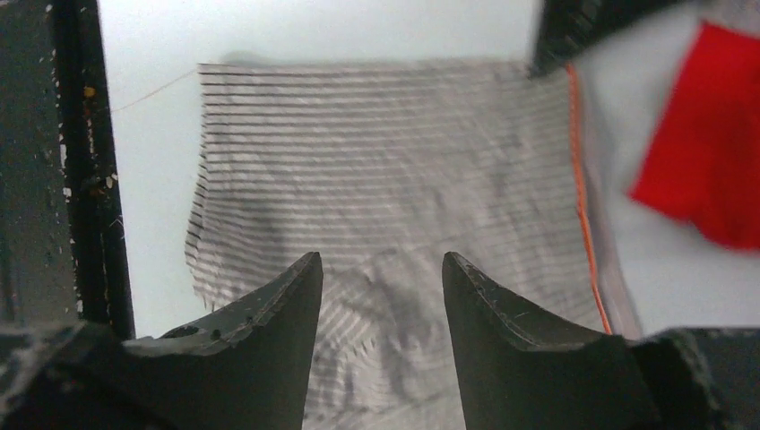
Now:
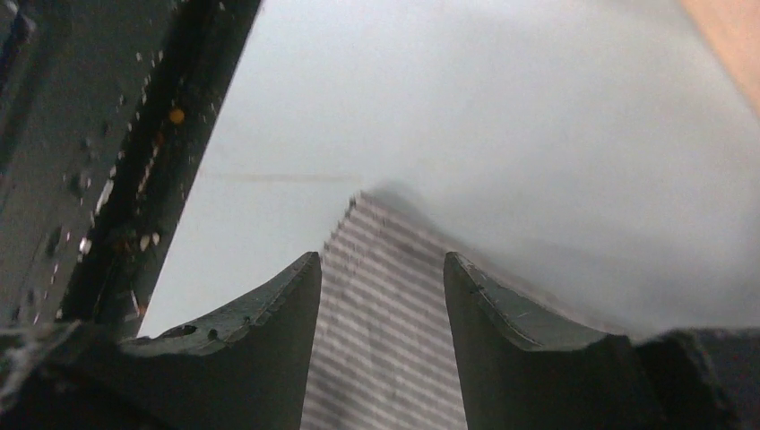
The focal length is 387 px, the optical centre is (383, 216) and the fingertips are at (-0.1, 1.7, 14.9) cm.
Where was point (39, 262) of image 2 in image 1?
[45, 214]
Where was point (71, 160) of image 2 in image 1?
[34, 146]
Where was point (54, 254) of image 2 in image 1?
[52, 207]
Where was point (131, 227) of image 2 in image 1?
[96, 176]
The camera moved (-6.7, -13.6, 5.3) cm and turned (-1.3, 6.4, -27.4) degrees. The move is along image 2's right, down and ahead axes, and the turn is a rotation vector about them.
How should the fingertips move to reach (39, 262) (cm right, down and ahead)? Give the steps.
Match in image 1: (45, 214)
Lens distortion: small
Without the rotation = (45, 214) rotated by (1.3, -6.4, 27.4) degrees = (7, 20)
Parallax in y = 20 − 262 = -242 px
Pixels from centre = 20 − 216 = -196 px
Depth = (focal length × move down − pixels from centre × move ahead) ÷ parallax = (387 × (-13.6) − (-196) × 5.3) ÷ (-242) = (-5263.2 − (-1038.8)) ÷ (-242) = -4224.4 ÷ (-242) = 17.5 cm
Right of the camera ≈ -15.8 cm
Down from the camera ≈ 2.1 cm
Offset = (right, down, depth) − fingertips = (-15.8, 2.1, 17.5) − (-0.1, 1.7, 14.9) = (-15.7, 0.4, 2.6) cm
Between the fingers? no
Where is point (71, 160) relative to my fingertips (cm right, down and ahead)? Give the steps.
Match in image 1: (34, 146)
Lens distortion: small
Without the rotation = (34, 146) rotated by (1.3, -6.4, 27.4) degrees = (30, -53)
Parallax in y = -53 − 160 = -213 px
Pixels from centre = -53 − 216 = -269 px
Depth = (focal length × move down − pixels from centre × move ahead) ÷ parallax = (387 × (-13.6) − (-269) × 5.3) ÷ (-213) = (-5263.2 − (-1425.7)) ÷ (-213) = -3837.5 ÷ (-213) = 18.0 cm
Right of the camera ≈ -14.7 cm
Down from the camera ≈ -2.6 cm
Offset = (right, down, depth) − fingertips = (-14.7, -2.6, 18.0) − (-0.1, 1.7, 14.9) = (-14.6, -4.3, 3.1) cm
Between the fingers? no
